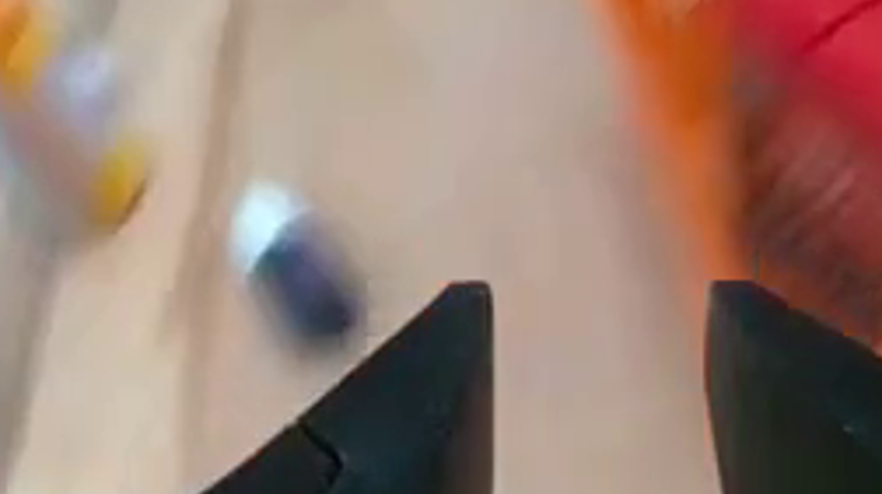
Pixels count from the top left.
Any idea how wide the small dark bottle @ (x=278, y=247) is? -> About 2.1 cm
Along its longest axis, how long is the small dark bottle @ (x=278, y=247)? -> About 4.4 cm
